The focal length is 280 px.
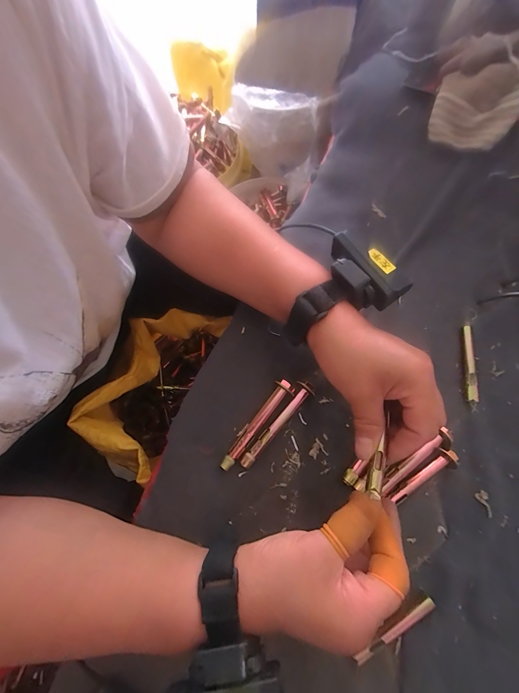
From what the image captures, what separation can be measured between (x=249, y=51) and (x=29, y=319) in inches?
39.05

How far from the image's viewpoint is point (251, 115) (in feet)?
1.836

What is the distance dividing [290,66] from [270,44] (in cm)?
8.4

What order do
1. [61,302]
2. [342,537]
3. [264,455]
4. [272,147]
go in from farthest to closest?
[272,147], [264,455], [61,302], [342,537]

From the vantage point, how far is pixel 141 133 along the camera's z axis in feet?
0.737

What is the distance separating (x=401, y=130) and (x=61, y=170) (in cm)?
39.1

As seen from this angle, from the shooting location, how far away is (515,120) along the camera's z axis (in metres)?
0.320

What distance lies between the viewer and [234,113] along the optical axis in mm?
570

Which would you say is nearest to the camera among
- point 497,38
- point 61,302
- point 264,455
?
point 61,302

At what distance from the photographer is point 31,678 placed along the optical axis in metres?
0.600

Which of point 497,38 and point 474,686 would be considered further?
point 497,38

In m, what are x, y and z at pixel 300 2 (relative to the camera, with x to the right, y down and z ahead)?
(0.105, -0.877, 0.715)

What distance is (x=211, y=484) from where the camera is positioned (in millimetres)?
273

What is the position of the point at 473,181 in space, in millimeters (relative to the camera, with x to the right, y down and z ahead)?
(259, -200, 341)

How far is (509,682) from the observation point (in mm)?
241

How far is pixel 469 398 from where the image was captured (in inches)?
11.58

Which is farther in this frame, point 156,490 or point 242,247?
point 156,490

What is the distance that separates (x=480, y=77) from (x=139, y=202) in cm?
40.9

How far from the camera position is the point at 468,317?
0.327 m

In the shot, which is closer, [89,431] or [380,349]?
[380,349]

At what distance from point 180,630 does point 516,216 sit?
0.529 m

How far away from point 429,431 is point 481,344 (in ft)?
0.617

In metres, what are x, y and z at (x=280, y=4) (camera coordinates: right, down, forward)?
(0.055, -0.883, 0.725)
